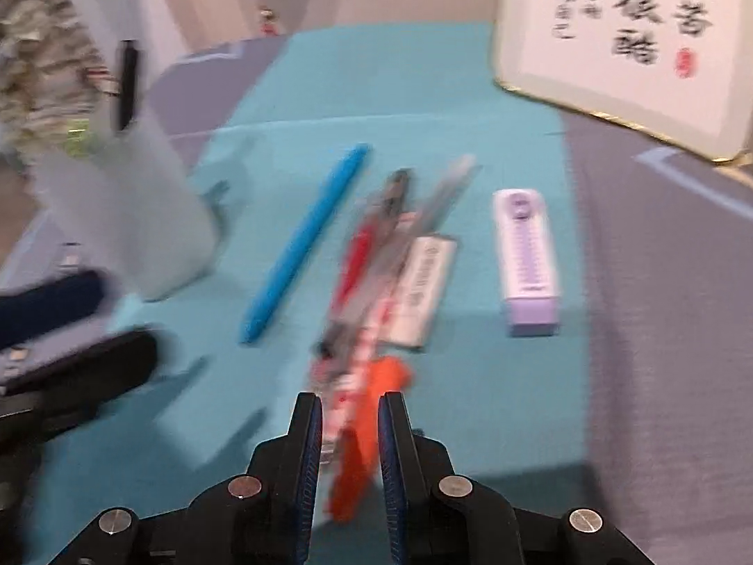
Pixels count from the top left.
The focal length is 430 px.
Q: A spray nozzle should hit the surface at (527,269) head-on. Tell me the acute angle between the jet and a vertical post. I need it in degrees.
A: 2°
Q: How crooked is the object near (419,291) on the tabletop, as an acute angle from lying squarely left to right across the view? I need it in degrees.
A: 70°
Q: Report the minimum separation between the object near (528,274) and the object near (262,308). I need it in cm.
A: 8.2 centimeters
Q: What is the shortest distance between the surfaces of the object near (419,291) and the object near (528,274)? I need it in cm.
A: 1.9 centimeters
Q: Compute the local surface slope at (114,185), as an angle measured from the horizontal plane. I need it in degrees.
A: 88°
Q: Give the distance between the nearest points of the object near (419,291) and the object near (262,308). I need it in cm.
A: 5.2 centimeters
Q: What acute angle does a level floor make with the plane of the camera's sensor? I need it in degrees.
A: 36°
